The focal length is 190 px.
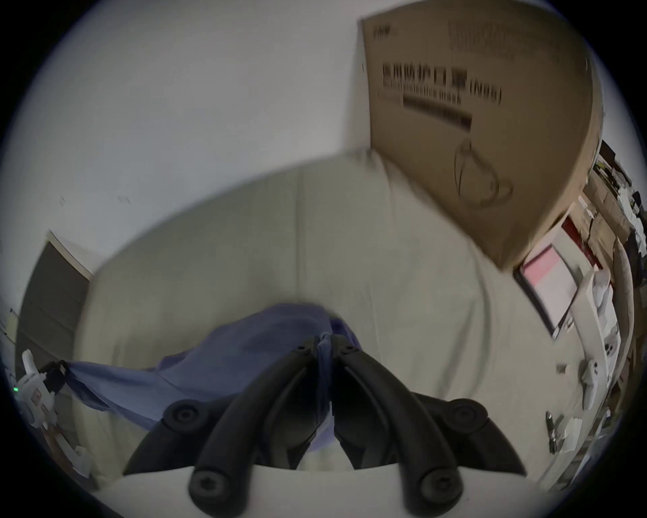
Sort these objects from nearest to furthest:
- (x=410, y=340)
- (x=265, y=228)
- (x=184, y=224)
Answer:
1. (x=410, y=340)
2. (x=265, y=228)
3. (x=184, y=224)

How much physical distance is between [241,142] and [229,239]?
32.6cm

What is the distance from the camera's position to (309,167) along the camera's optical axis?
0.52 m

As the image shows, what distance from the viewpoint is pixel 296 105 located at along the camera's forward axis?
44.0cm

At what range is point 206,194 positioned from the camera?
0.55 m

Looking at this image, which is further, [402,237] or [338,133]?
[338,133]

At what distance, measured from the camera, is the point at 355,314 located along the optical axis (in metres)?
0.25

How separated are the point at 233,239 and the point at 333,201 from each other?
231 millimetres

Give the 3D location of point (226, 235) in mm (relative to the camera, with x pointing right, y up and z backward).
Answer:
(-217, 54, -391)

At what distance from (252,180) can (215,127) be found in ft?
0.68

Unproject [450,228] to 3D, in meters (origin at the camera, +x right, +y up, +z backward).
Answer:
(0.250, 0.060, -0.319)

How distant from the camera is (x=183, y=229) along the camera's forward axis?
0.45 metres

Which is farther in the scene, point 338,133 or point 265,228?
point 338,133

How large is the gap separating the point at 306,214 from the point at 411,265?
0.23 m

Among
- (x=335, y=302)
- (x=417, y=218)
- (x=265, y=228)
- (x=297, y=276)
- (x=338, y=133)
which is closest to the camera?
(x=335, y=302)

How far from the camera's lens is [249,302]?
28.3cm

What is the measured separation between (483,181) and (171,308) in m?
0.63

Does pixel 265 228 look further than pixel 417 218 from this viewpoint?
Yes

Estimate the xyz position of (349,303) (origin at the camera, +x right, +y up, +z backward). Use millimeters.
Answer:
(36, -62, -262)

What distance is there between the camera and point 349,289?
275 millimetres

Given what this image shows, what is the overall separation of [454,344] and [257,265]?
33.1 centimetres

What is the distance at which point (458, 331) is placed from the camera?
8.25 inches

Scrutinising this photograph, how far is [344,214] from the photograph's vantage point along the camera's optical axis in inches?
14.74
